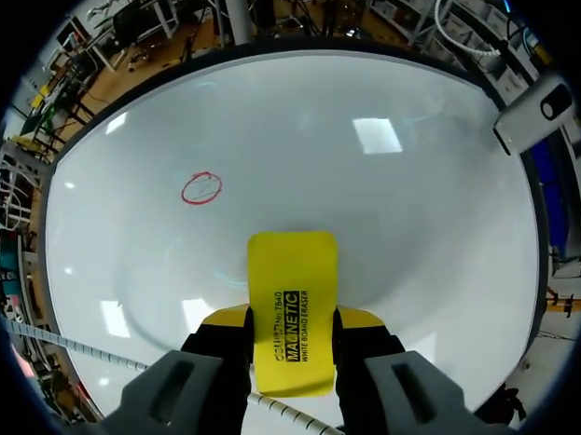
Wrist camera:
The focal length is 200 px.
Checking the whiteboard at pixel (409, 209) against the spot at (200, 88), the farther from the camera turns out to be the spot at (200, 88).
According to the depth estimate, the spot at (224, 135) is 145 mm from the camera.
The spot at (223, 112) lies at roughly 150 mm from the camera.
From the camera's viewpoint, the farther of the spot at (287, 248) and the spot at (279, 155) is the spot at (279, 155).
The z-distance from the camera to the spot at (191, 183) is 138 mm.
